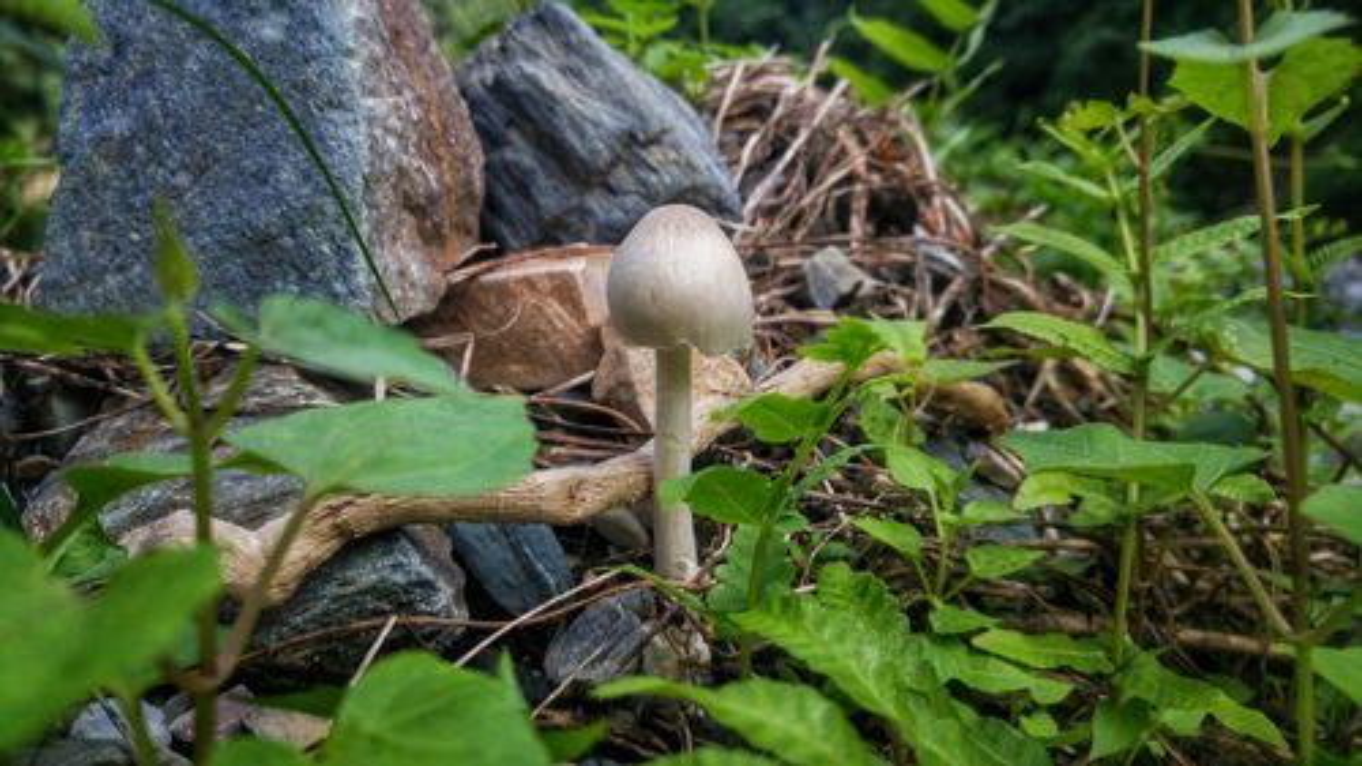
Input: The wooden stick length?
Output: Approximately 20.8 cm.
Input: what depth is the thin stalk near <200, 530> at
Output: About 31.2 cm from the camera.
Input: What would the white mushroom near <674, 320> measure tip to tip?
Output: About 10.0 cm, I think.
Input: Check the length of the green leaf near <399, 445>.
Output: 6.0 cm end to end.
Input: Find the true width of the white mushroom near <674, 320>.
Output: About 3.6 cm.
